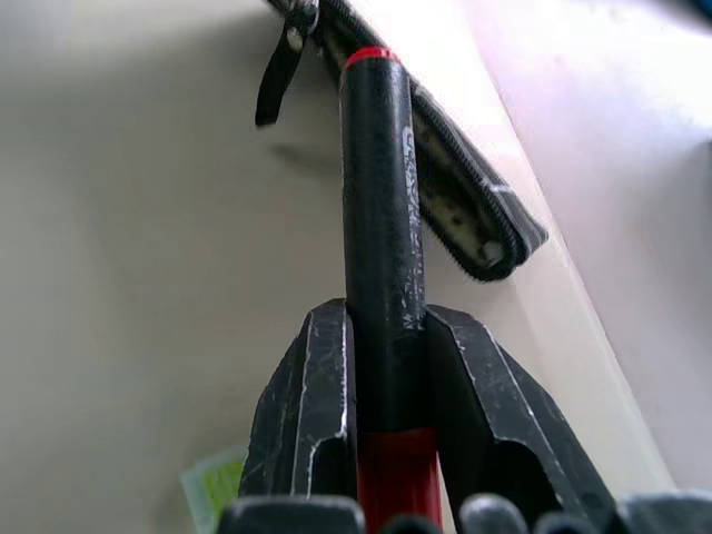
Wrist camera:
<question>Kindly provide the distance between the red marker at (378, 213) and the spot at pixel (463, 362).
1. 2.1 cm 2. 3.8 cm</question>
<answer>2</answer>
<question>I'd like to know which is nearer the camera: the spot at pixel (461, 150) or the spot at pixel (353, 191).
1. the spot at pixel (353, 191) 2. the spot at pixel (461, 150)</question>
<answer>1</answer>
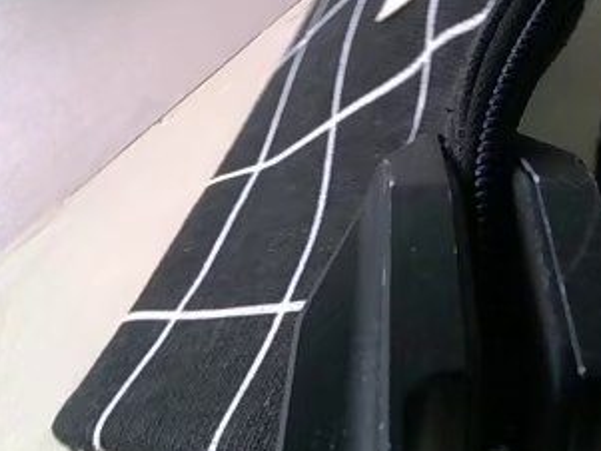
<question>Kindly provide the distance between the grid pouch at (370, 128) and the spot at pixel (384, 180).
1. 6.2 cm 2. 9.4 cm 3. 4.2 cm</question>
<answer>1</answer>
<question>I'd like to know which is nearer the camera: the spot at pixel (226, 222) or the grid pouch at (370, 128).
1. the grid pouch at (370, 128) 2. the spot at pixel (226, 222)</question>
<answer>1</answer>
